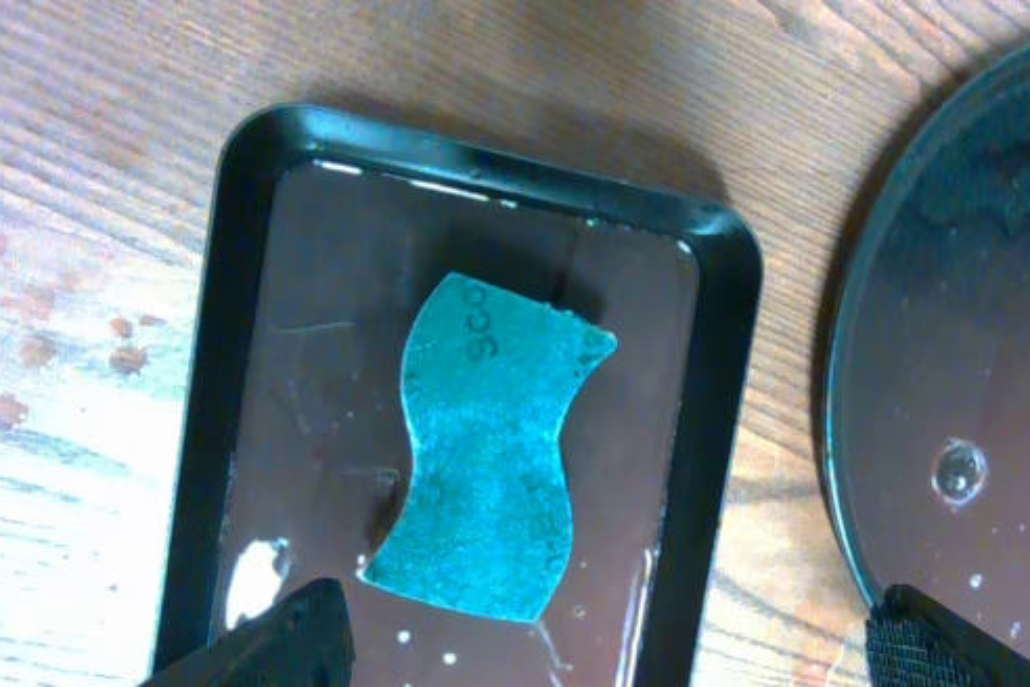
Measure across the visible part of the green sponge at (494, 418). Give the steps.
Actual span ~ 11.4 cm
Opposite edges: (454, 608), (521, 297)
Span in pixels = sqrt((521 - 454)**2 + (608 - 297)**2) = 318 px
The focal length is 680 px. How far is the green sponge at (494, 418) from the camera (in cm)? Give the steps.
Depth = focal length * actual span / span in pixels = 680 * 11.4 / 318 = 24.4 cm
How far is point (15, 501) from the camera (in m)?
0.230
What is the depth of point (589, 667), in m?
0.296
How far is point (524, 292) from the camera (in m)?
0.272
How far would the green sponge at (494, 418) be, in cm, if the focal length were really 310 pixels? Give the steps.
Depth = focal length * actual span / span in pixels = 310 * 11.4 / 318 = 11.1 cm
